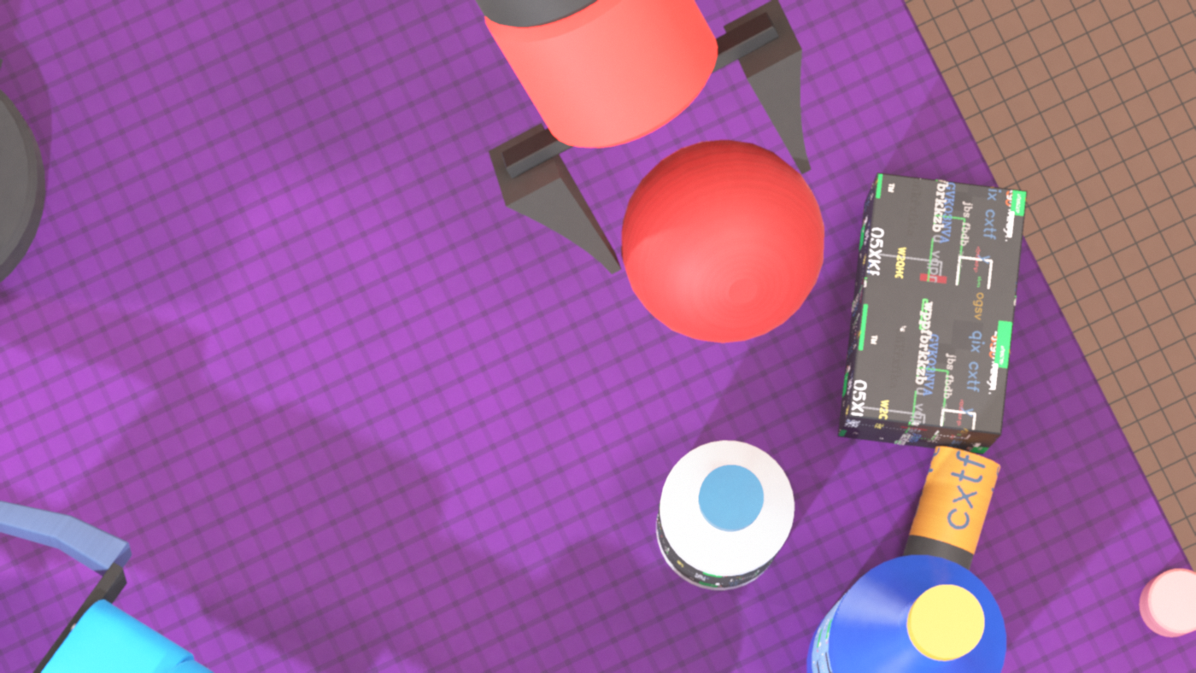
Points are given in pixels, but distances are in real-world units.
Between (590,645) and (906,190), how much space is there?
0.27m

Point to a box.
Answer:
[933, 313]

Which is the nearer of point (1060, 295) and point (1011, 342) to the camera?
point (1011, 342)

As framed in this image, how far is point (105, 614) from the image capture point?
158.5 centimetres

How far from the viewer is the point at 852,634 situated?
1.53m

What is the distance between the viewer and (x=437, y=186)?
176.3cm

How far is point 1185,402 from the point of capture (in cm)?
261.2

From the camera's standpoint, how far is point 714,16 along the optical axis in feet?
5.83

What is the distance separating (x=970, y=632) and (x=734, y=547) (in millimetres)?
215

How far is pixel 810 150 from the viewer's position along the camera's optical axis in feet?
5.80

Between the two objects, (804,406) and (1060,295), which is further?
(1060,295)

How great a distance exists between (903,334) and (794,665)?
17.9 centimetres

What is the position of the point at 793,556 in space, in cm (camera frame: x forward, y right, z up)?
(173.5, 9.7, -10.9)

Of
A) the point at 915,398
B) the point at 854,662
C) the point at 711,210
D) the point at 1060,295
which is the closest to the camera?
the point at 711,210

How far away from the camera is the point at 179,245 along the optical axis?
175.7cm

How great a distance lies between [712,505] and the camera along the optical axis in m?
1.60

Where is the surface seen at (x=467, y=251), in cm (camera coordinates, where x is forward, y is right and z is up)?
(175.8, -6.5, 4.3)

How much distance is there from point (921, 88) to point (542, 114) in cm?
45.1

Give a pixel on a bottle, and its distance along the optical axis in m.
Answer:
(911,623), 1.429 m
